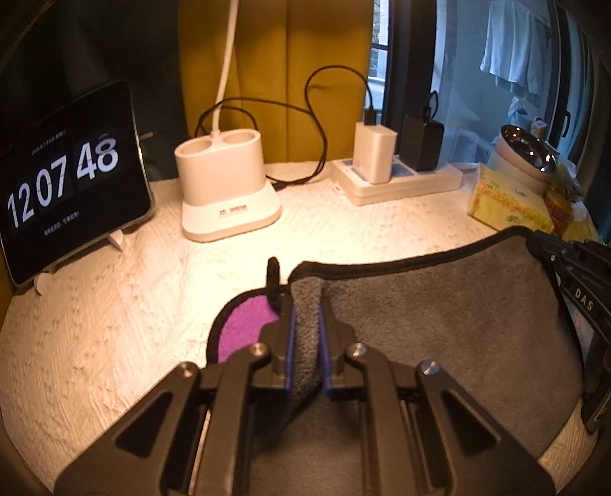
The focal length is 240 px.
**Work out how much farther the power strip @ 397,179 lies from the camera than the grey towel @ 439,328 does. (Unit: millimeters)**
116 mm

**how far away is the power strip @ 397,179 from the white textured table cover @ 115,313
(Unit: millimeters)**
313 mm

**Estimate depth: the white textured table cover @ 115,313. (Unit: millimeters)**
141 mm

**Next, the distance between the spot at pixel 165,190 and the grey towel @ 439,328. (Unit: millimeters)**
337 mm

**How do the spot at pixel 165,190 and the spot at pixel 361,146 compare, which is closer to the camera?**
The spot at pixel 361,146

